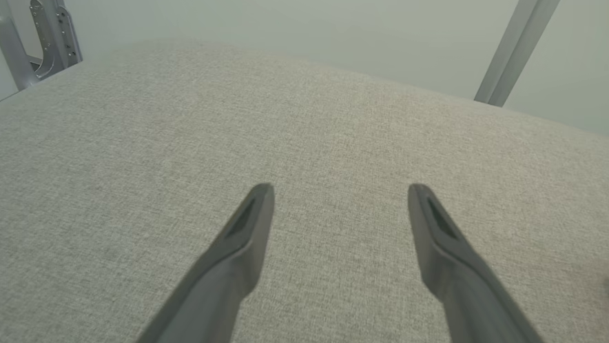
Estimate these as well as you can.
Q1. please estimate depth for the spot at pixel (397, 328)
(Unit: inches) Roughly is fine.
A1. approximately 7 inches

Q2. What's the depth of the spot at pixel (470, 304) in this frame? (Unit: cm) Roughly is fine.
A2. approximately 6 centimetres

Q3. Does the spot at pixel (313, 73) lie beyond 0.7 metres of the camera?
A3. no

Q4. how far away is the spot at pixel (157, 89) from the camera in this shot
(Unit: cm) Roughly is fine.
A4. approximately 32 centimetres

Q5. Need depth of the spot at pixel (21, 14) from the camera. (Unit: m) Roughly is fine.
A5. approximately 0.80 metres

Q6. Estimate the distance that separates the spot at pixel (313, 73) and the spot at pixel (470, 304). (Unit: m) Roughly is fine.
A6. approximately 0.36 metres

